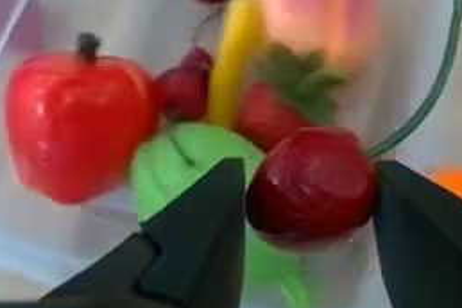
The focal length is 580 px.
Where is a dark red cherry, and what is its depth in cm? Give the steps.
Position in the image: (305, 181)
Opposite edges: (311, 128), (311, 246)
Span in pixels = 246 - 128 = 118 px
True span ~ 2.1 cm
Distance from the camera = focal length * true span / span in pixels = 580 * 2.1 / 118 = 10.3 cm
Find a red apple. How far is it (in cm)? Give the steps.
Position in the image: (67, 120)
Opposite edges: (27, 187), (112, 57)
Span in pixels = sqrt((112 - 27)**2 + (187 - 57)**2) = 155 px
True span ~ 5.8 cm
Distance from the camera = focal length * true span / span in pixels = 580 * 5.8 / 155 = 21.7 cm
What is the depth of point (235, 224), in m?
0.084
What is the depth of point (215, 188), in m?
0.090
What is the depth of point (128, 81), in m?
0.214
